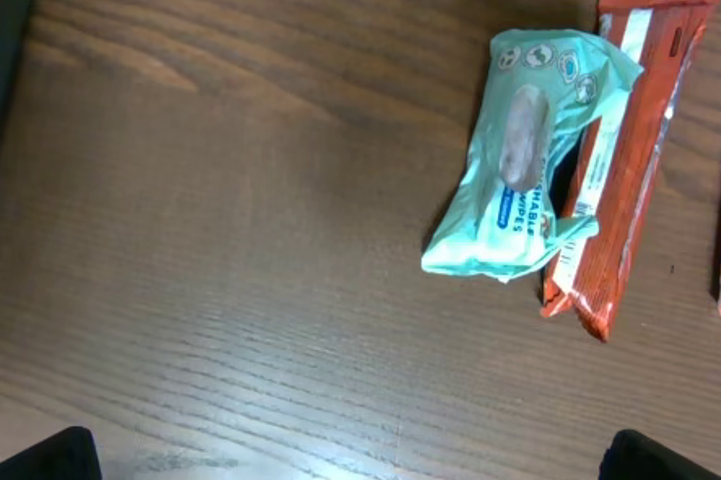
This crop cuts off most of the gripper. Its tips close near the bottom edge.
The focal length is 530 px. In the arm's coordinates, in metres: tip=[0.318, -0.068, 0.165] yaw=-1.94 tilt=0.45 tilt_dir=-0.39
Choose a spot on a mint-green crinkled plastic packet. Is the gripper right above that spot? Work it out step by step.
Mint-green crinkled plastic packet: at (563, 75)
Where the gripper would land: (340, 336)
Gap right in the image ≈ 0.092 m
Gap up in the image ≈ 0.116 m
Image right, in the arm's axes = (cos(yaw), sin(yaw)) = (cos(-1.94), sin(-1.94)) = (-0.361, -0.933)
Image up, in the arm's axes = (-sin(yaw), cos(yaw)) = (0.933, -0.361)
Move = gap right × image right + gap up × image up = 0.092 × (-0.361, -0.933) + 0.116 × (0.933, -0.361) = (0.075, -0.128) m
Goal = tip + move = (0.318, -0.068) + (0.075, -0.128) = (0.393, -0.196) m
Length of the move = √(0.075² + (-0.128)²) = 0.148 m
Lined up (within 0.02 m)? 0.148 ≥ 0.02, so no
